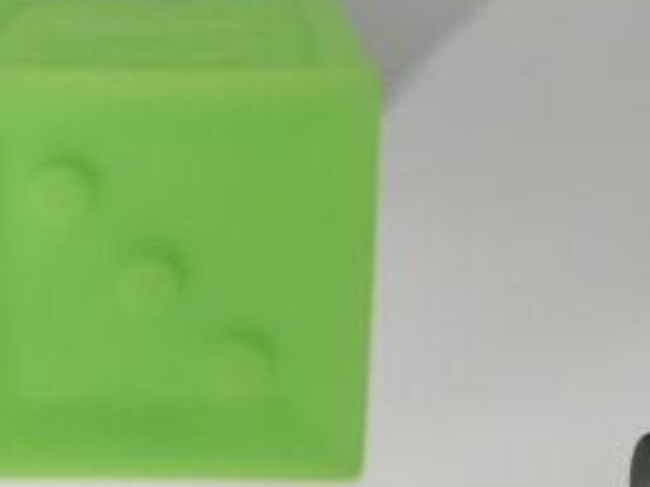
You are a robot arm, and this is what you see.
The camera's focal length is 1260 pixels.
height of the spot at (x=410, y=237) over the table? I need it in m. Its height is 0.00m.
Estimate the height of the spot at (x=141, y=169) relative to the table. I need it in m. Its height is 0.10m.
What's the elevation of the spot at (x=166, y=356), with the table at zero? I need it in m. Its height is 0.10m.
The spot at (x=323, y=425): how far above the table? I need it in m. Its height is 0.11m.
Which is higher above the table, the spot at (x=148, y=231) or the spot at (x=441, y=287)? It's the spot at (x=148, y=231).
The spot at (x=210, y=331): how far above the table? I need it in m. Its height is 0.10m.
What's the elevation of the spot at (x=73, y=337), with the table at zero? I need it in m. It's 0.10m up.
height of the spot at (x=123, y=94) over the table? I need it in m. It's 0.10m up.
